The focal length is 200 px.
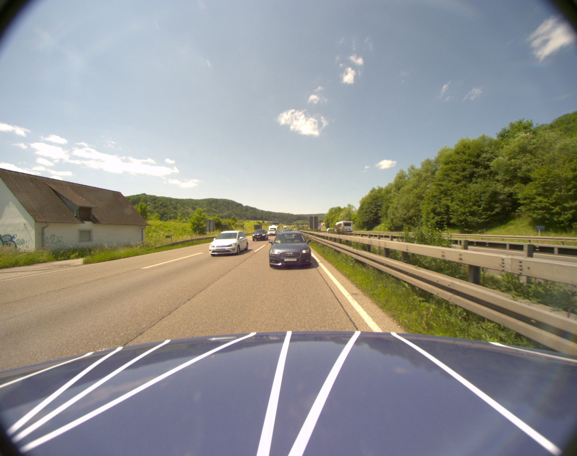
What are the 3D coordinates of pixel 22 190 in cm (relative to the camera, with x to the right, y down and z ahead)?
(-2097, -311, 1592)

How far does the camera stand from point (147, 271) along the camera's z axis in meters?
8.87

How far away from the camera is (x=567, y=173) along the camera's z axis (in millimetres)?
18056

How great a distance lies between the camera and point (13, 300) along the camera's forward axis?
5.61 m

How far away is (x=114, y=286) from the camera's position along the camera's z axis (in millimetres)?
6664

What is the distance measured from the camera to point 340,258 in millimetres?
8435

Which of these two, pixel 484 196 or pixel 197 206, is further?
pixel 197 206

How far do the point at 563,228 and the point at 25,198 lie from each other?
45.4 m

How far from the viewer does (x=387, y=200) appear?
5487 cm

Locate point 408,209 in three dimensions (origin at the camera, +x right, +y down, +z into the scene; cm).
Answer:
(2386, -421, 4061)

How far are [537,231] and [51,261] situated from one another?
138 ft

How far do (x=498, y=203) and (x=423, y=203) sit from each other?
10678 mm

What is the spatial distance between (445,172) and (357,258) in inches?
1345

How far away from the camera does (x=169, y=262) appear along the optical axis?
1140cm

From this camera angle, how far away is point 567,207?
17.6m

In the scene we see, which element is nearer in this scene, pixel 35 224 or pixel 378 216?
pixel 35 224

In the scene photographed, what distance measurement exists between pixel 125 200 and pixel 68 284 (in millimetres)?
22921

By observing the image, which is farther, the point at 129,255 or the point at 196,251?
the point at 196,251

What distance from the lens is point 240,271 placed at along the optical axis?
8.32m

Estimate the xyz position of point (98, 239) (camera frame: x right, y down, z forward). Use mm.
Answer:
(-18642, 931, 19756)

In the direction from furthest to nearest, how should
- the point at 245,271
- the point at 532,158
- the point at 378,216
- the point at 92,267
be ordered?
the point at 378,216 > the point at 532,158 > the point at 92,267 > the point at 245,271

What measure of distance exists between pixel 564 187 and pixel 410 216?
23.1 meters

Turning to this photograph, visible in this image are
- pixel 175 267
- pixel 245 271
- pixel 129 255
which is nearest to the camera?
pixel 245 271
